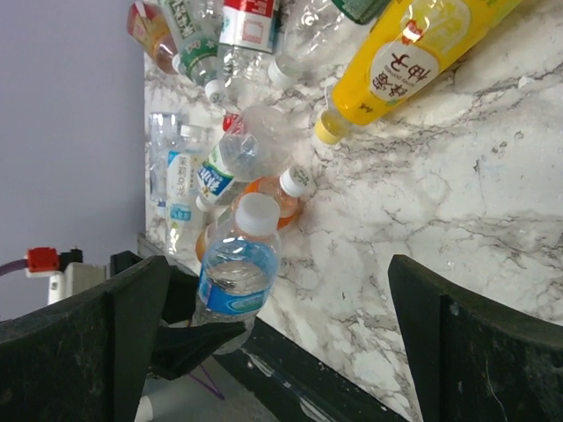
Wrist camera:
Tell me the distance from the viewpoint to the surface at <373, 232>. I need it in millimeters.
374 millimeters
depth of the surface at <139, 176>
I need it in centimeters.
87.6 centimeters
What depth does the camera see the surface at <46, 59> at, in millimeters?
727 millimeters
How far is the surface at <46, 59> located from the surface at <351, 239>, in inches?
27.1 inches
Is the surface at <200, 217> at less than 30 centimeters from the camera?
No
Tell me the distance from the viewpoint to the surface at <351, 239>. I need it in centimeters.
39.7 centimeters
